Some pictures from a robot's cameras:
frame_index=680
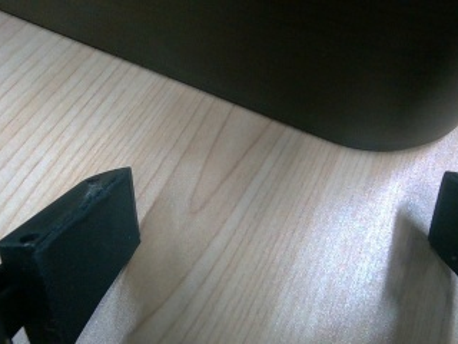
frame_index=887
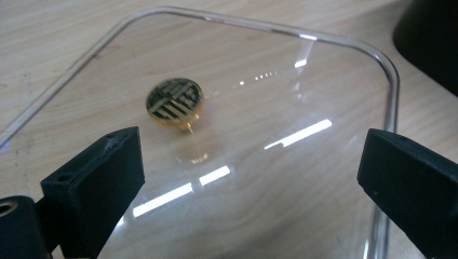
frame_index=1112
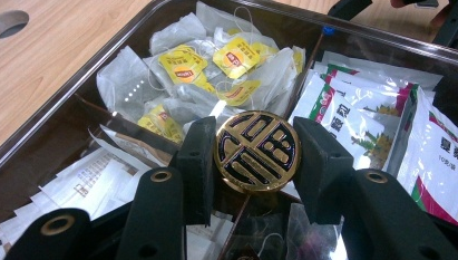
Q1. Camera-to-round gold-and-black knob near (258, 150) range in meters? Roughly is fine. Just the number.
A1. 0.08

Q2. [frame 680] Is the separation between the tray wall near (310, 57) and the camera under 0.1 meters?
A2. Yes

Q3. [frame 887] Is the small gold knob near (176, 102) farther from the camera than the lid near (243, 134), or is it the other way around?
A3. lid

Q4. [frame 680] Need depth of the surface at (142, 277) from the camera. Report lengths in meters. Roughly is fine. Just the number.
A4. 0.09

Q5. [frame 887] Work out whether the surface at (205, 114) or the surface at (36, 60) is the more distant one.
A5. surface at (36, 60)

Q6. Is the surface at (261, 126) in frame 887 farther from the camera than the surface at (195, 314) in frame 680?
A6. Yes

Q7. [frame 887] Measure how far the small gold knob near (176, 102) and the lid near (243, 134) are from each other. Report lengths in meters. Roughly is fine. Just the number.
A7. 0.05

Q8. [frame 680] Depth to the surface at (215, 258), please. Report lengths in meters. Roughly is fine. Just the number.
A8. 0.09

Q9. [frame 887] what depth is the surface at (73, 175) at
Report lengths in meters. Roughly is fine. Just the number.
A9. 0.06

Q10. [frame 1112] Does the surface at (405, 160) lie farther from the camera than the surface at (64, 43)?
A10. No

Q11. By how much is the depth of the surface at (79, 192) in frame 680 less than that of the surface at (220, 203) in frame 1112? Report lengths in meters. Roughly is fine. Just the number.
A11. 0.07

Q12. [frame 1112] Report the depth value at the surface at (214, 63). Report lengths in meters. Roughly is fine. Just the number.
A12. 0.19

